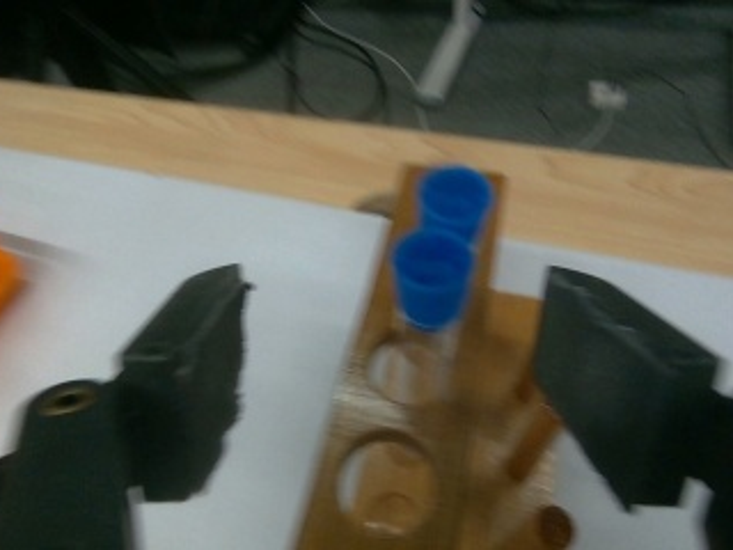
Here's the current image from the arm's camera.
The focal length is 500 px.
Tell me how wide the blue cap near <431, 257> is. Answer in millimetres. 14
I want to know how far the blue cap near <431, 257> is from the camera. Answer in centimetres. 10
